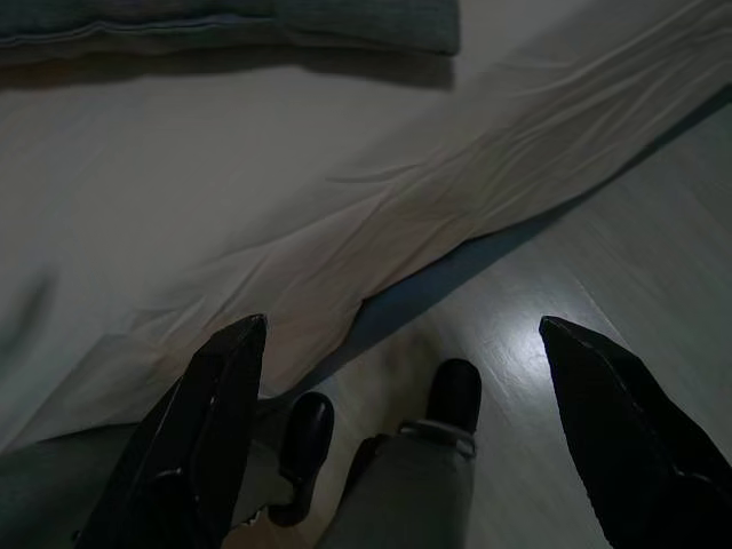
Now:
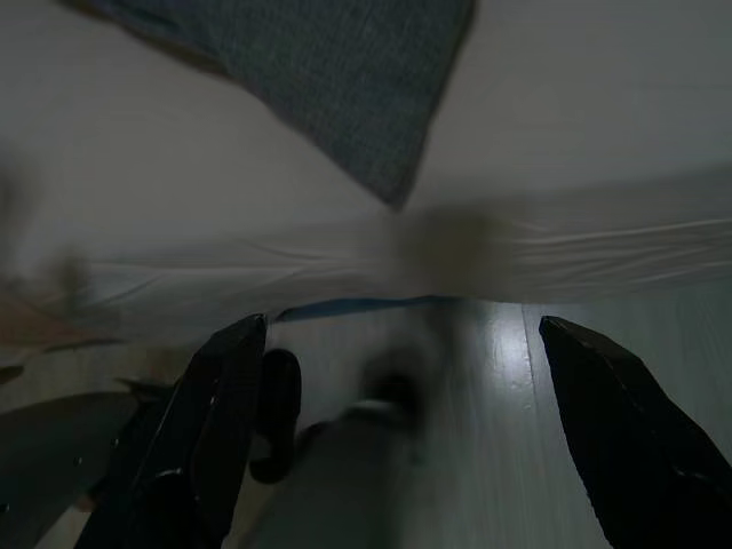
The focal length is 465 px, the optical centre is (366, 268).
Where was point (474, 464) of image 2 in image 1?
hidden
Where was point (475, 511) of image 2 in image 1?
hidden
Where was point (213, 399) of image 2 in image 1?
on the gripper
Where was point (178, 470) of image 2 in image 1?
on the gripper
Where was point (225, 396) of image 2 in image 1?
on the gripper
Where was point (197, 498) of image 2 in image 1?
on the gripper
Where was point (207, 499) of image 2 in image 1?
on the gripper
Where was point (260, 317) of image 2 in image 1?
on the gripper
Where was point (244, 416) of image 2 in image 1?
on the gripper
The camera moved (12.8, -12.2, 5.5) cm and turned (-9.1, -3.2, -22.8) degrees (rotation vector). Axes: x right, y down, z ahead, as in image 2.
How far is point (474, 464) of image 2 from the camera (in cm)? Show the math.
Match in image 1: hidden, so can't triangulate
Estimated depth: about 57.5 cm
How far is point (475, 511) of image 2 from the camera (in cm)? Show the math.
Match in image 1: hidden, so can't triangulate
Estimated depth: about 56.6 cm
